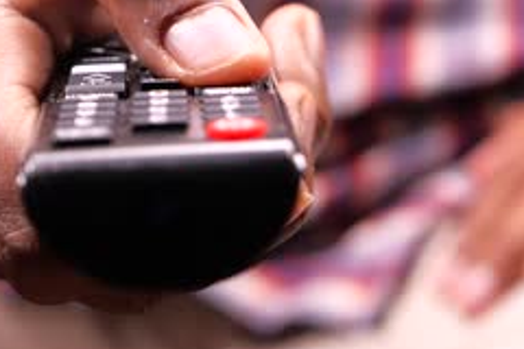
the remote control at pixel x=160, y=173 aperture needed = 4.8 cm
